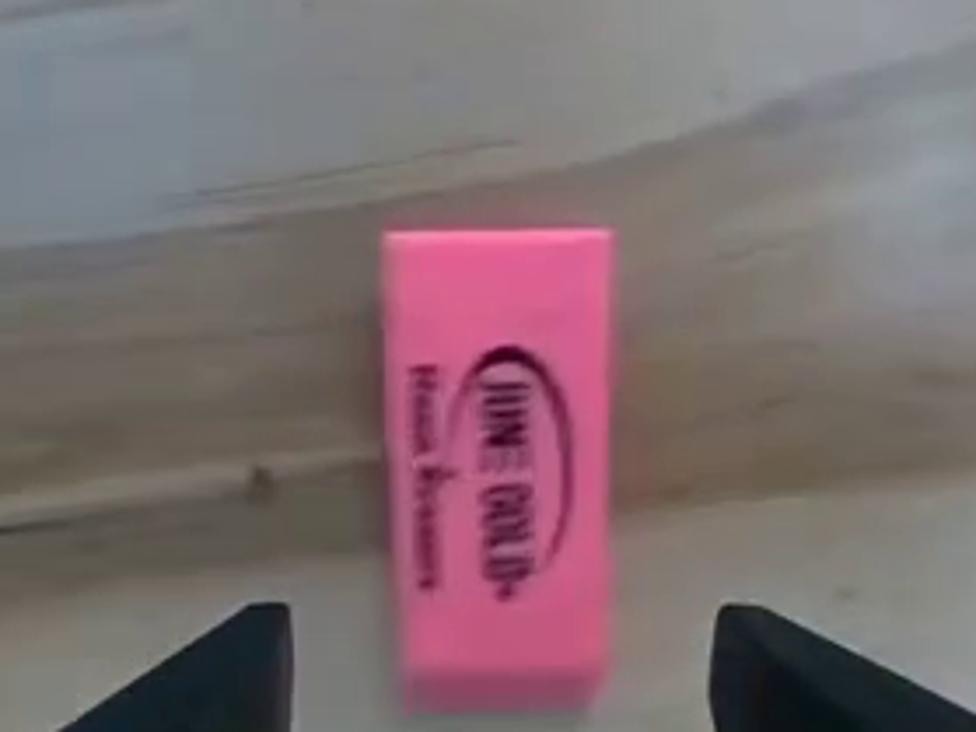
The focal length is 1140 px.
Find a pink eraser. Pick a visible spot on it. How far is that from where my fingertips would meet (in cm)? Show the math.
Where the fingertips would meet: at (525, 664), depth: about 11.0 cm
Pink eraser: at (494, 295), depth: about 10.6 cm
Forward = object depth - fingertip depth = 10.6 - 11.0 = -0.4 cm
Right of the fingertips: about -0.3 cm
Down from the fingertips: about -3.5 cm
Distance = sqrt(forward^2 + right^2 + down^2) = sqrt((-0.4)^2 + (-0.3)^2 + (-3.5)^2) = 3.5 cm
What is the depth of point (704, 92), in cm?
10.6
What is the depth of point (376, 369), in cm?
11.3
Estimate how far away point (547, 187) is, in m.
0.109
